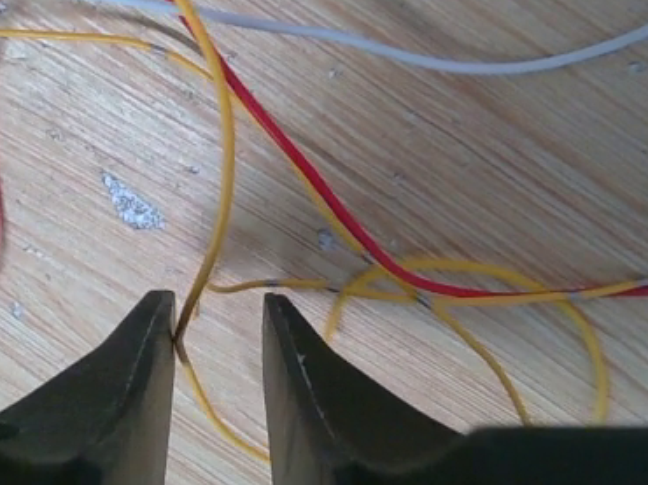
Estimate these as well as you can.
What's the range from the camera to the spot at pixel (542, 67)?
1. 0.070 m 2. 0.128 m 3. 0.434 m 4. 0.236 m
2
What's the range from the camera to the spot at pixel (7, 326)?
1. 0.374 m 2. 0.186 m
2
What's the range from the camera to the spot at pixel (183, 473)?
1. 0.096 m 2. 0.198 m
2
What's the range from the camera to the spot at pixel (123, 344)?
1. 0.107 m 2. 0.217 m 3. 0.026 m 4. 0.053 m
1
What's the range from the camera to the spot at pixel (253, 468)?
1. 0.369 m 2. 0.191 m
2
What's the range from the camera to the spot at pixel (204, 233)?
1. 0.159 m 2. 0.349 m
1
